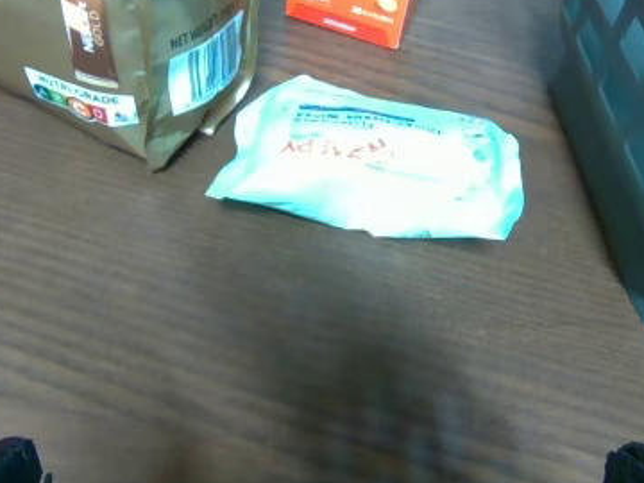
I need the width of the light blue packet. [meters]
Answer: 0.056 m
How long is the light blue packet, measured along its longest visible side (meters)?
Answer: 0.126 m
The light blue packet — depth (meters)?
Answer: 0.234 m
